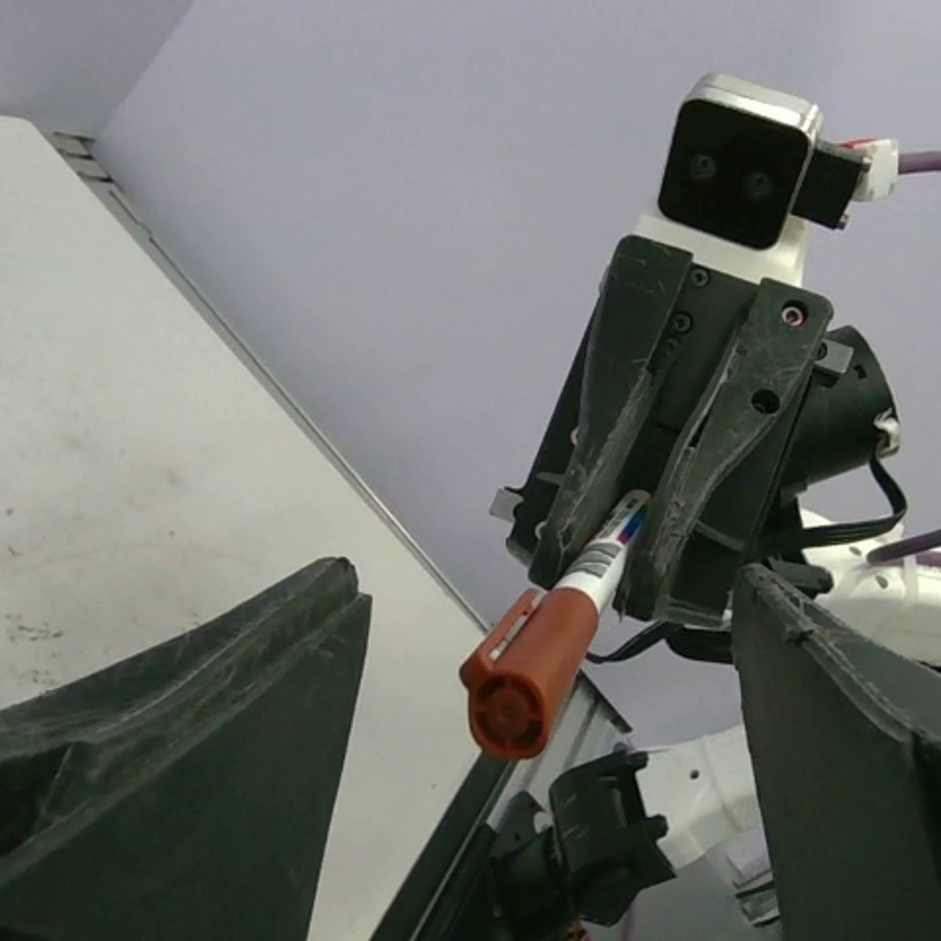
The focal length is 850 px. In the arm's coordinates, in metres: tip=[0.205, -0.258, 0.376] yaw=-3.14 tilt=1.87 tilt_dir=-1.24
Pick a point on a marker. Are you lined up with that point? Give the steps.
Marker: at (522, 667)
Where the gripper would land if it went straight down: (542, 577)
Error right in the picture: about -0.009 m
Error up in the picture: about -0.041 m
Picture right, in the arm's axes = (cos(yaw), sin(yaw)) = (cos(-3.14), sin(-3.14)) = (-1.000, -0.002)
Picture up, in the arm's axes = (-sin(yaw), cos(yaw)) = (0.002, -1.000)
Move = error right * picture right + error up * picture up = -0.009 * (-1.000, -0.002) + (-0.041) * (0.002, -1.000) = (0.009, 0.041) m
Target = tip + move = (0.205, -0.258) + (0.009, 0.041) = (0.214, -0.217) m
Length of the move = sqrt(0.009^2 + 0.041^2) = 0.042 m
Lined up (within 0.02 m)? 0.042 >= 0.02, so no
